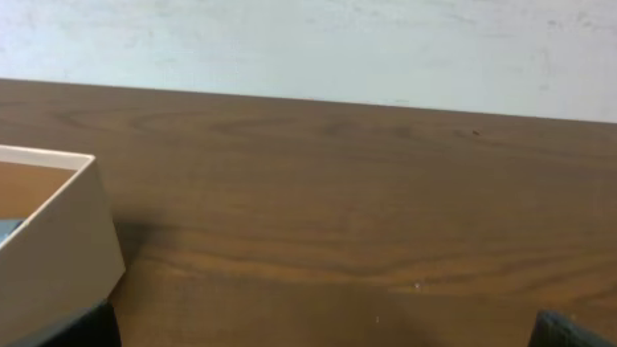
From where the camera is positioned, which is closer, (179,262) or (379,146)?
(179,262)

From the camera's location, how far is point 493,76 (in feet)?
1.887

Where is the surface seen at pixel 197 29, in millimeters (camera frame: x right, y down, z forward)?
(-143, -187, 566)

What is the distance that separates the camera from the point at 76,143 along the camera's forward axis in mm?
485

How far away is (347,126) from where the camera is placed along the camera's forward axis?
0.552m

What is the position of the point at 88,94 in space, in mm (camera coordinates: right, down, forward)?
(-301, -108, 595)

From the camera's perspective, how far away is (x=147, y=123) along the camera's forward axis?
20.96 inches

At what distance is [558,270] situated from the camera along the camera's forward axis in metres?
0.347

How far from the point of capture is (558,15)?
1.736 ft

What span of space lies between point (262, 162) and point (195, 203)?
0.309 feet

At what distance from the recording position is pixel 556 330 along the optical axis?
83mm

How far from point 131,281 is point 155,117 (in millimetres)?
278

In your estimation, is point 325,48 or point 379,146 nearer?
point 379,146

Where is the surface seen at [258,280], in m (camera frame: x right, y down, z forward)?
(-0.038, 0.081, 0.328)

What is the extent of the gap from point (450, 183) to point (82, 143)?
40.7 cm

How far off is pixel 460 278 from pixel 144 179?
1.015 feet

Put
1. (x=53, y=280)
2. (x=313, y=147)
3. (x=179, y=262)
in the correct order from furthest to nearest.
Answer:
(x=313, y=147) > (x=179, y=262) > (x=53, y=280)

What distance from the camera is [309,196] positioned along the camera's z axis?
42.1 centimetres

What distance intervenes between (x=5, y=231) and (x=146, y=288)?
101 mm

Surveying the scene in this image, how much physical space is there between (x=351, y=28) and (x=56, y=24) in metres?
0.389

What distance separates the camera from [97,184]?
0.911 feet

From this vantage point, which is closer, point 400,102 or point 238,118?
point 238,118

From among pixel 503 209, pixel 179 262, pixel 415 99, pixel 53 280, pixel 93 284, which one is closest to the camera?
pixel 53 280
